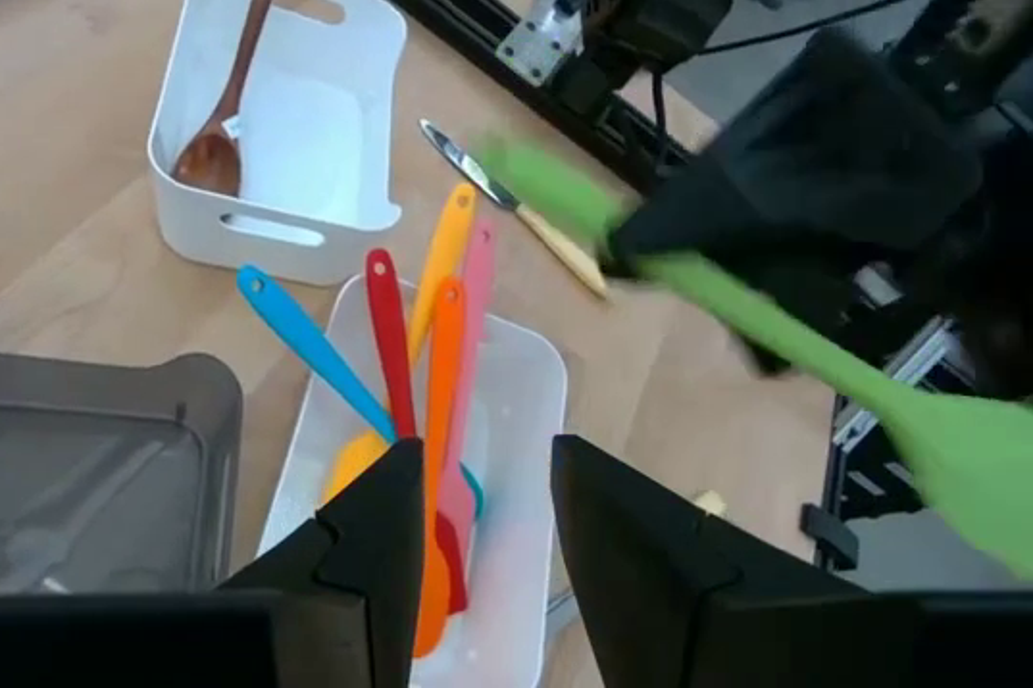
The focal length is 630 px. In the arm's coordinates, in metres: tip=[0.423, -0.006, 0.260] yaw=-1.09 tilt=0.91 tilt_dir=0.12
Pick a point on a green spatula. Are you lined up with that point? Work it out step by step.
Green spatula: pixel (806, 352)
Where the gripper would land if lowered vertically: (236, 600)
Gap right in the image ≈ 0.095 m
Gap up in the image ≈ 0.040 m
Image right, in the arm's axes = (cos(yaw), sin(yaw)) = (cos(-1.09), sin(-1.09)) = (0.462, -0.887)
Image up, in the arm's axes = (-sin(yaw), cos(yaw)) = (0.887, 0.462)
Move = gap right × image right + gap up × image up = 0.095 × (0.462, -0.887) + 0.040 × (0.887, 0.462) = (0.079, -0.066) m
Goal = tip + move = (0.423, -0.006) + (0.079, -0.066) = (0.502, -0.072) m
Distance to move = √(0.079² + (-0.066)²) = 0.103 m
Lined up (within 0.02 m)? 0.103 ≥ 0.02, so no
